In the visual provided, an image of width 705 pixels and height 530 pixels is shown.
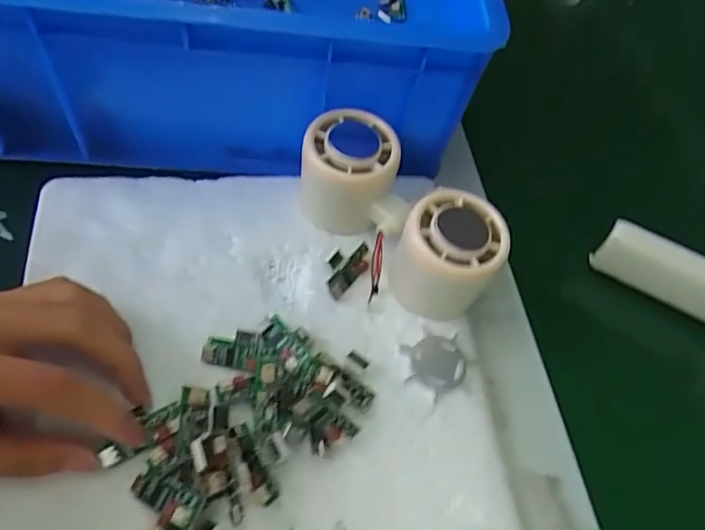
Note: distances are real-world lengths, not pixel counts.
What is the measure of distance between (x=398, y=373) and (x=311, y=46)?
6.94 inches

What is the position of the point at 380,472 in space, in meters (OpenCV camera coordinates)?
(0.014, 0.103, 0.274)

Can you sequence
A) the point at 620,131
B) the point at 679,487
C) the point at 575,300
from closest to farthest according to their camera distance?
1. the point at 575,300
2. the point at 679,487
3. the point at 620,131

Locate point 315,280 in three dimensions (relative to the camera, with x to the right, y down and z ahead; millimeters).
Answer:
(-22, 9, 327)

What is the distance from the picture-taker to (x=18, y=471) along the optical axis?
0.801 ft

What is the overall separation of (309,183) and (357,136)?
4.6 cm

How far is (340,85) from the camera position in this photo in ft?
1.03

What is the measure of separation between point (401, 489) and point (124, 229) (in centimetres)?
21.1

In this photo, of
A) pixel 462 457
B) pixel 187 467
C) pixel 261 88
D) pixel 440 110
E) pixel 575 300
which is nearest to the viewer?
pixel 187 467

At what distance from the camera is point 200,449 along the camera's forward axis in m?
0.23

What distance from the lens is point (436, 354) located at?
0.31 metres

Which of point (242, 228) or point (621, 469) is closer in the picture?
point (242, 228)

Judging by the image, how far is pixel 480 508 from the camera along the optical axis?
27.1 centimetres

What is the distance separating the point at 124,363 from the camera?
25.7cm

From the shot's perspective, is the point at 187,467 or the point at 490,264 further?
the point at 490,264

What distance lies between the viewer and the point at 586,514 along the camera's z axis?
0.950 feet

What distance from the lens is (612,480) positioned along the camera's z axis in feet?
1.53

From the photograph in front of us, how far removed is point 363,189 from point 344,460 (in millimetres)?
144

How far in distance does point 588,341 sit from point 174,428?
0.31 meters

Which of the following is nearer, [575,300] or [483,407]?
[483,407]

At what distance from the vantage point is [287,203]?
13.54 inches

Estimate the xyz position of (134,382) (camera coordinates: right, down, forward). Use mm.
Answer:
(-103, 55, 261)

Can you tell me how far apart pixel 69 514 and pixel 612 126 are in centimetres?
126.9
